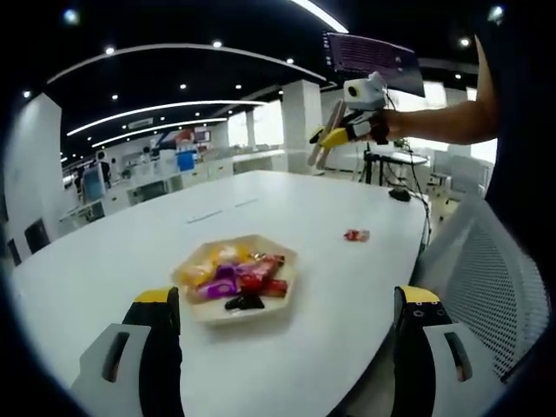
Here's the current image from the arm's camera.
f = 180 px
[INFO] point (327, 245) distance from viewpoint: 37.7 cm
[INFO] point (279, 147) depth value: 478.9 cm
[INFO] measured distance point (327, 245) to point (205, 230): 32.7 cm
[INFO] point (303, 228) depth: 45.9 cm
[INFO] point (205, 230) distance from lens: 47.7 cm
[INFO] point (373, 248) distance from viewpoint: 34.3 cm
